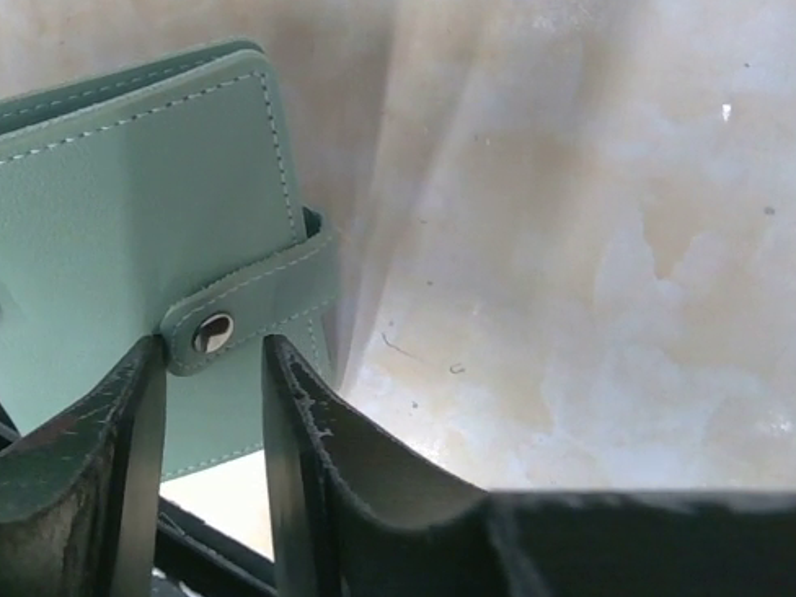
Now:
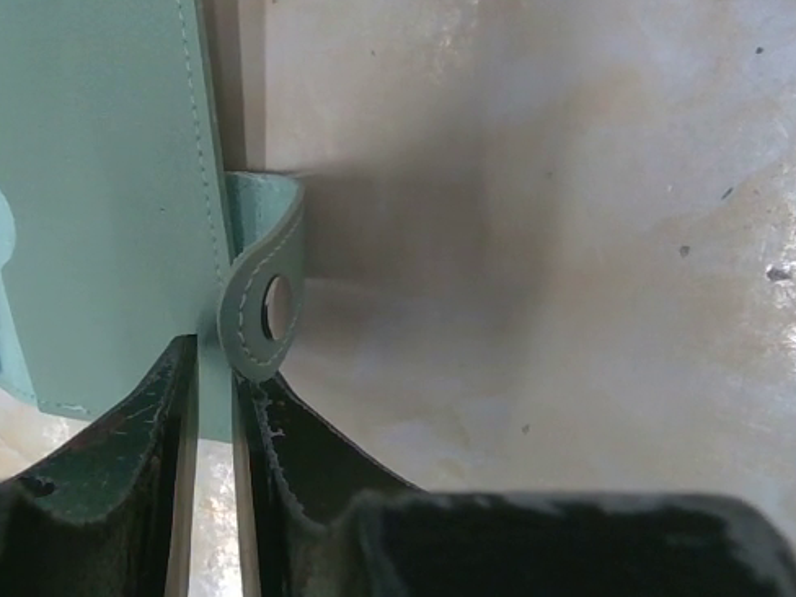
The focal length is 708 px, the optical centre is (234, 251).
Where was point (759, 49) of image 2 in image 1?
out of view
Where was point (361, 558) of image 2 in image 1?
on the gripper
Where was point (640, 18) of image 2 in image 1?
out of view
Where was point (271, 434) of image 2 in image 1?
on the gripper
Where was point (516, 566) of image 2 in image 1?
on the gripper
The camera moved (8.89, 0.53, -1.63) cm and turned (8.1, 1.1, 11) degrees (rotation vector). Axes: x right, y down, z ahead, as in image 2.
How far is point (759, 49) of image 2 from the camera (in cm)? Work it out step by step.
Match in image 1: out of view, so can't triangulate
Depth ≈ 9.9 cm
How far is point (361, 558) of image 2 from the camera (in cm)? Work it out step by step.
Match in image 1: it moves with the camera, so can't triangulate
Depth ≈ 3.6 cm
